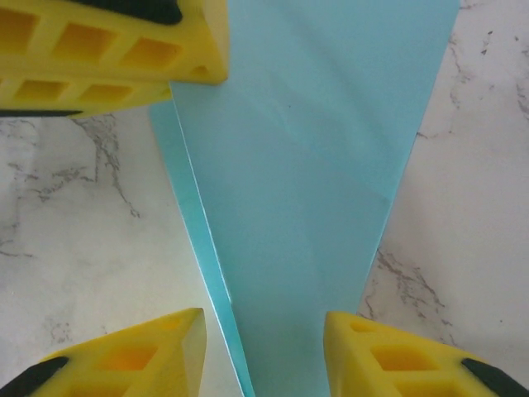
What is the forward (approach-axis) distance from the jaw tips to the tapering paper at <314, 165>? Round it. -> Approx. 4 cm.
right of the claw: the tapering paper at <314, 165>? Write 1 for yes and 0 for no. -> 1
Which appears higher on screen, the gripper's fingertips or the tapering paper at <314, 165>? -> The tapering paper at <314, 165>.
